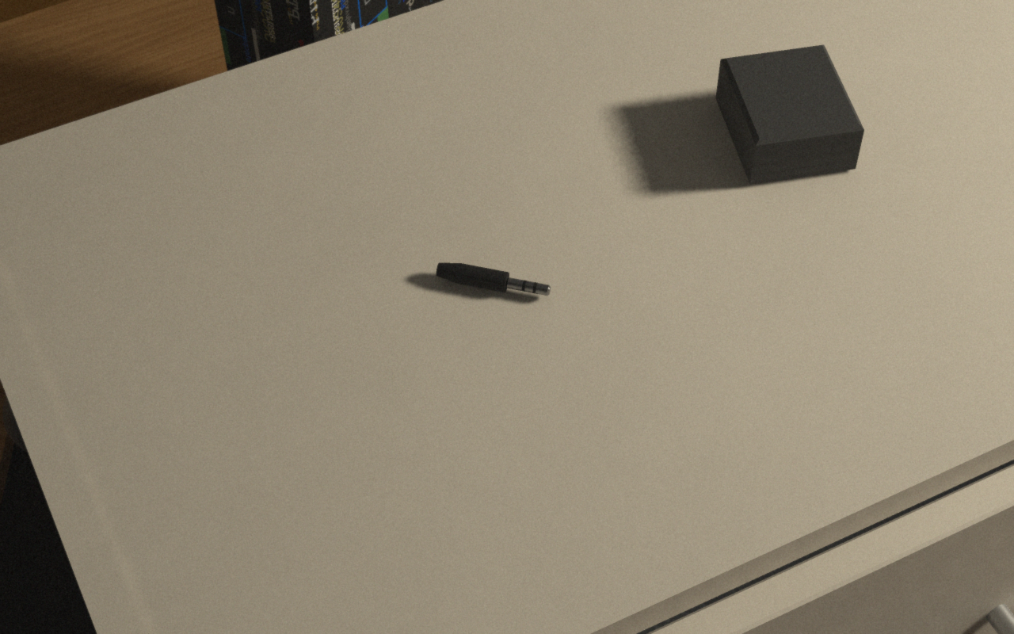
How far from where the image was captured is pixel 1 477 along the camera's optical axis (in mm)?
886

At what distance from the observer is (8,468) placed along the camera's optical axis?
899mm

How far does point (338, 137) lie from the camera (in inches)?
22.20

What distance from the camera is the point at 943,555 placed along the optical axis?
1.604 ft

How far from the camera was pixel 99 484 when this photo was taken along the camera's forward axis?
1.557 ft

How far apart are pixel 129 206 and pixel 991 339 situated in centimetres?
28.1

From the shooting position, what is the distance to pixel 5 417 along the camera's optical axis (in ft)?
2.749

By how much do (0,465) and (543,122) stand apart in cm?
45.2

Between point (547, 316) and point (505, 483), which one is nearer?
point (505, 483)

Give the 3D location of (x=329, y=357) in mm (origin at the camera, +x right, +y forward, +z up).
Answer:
(-54, 503, -13)

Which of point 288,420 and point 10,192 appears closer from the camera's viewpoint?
point 288,420

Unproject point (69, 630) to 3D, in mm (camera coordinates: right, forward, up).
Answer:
(-223, 837, -160)

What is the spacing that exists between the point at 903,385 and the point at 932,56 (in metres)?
0.150

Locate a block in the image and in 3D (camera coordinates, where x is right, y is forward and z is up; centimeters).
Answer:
[788, 114], at (9.3, 53.9, 6.7)

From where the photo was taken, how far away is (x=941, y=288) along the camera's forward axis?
0.519 metres

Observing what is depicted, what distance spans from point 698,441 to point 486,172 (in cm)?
12.7

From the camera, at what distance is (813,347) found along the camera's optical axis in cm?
50.5

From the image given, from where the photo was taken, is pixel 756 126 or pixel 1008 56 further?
pixel 1008 56
